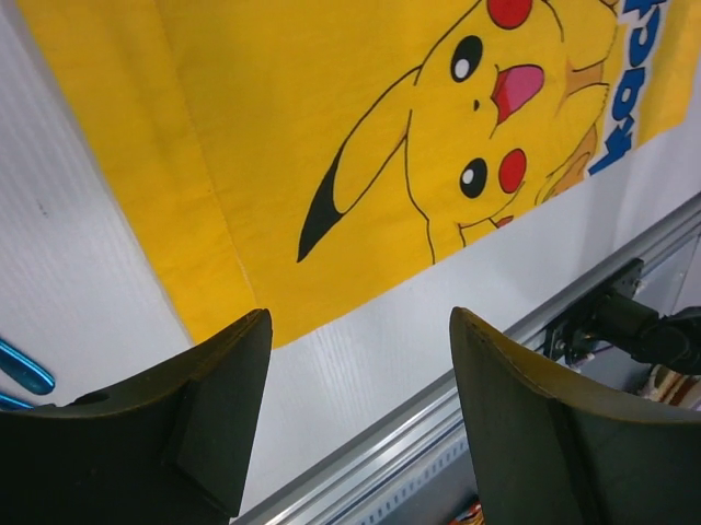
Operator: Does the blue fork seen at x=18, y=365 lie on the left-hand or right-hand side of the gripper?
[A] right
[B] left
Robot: B
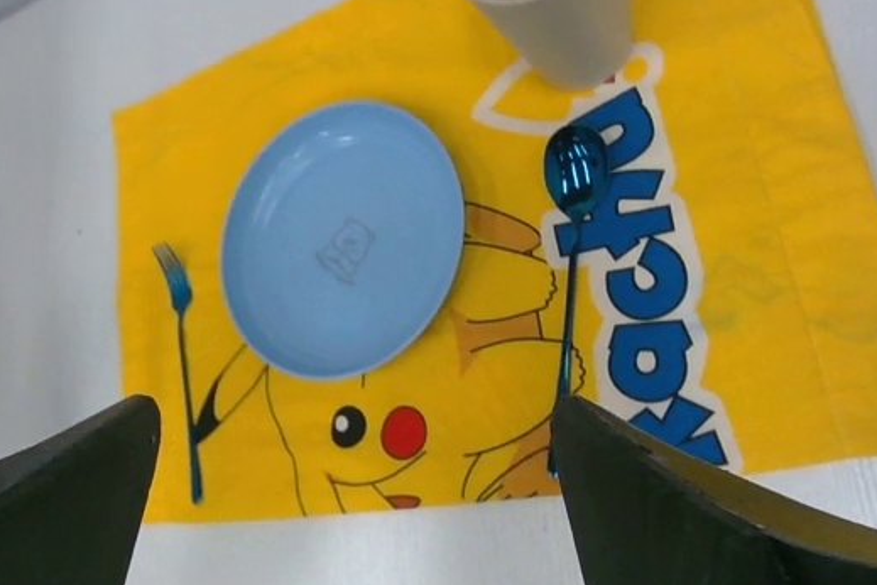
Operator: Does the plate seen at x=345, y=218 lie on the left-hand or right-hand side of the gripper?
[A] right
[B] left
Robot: B
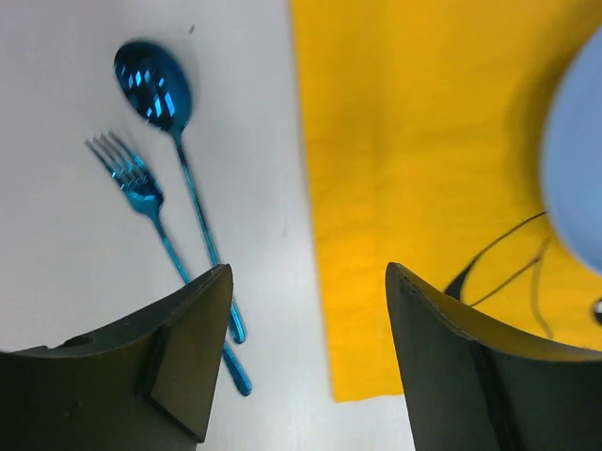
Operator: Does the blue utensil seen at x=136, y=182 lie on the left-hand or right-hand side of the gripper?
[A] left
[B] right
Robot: A
